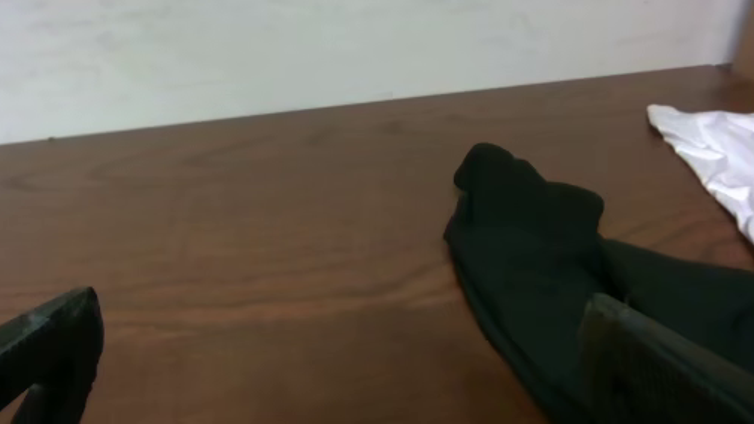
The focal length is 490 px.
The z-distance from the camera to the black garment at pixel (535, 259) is 30.8 cm.
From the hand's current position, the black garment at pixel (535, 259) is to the right.
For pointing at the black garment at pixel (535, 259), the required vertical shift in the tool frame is down.
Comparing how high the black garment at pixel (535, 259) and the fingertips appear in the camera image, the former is higher.
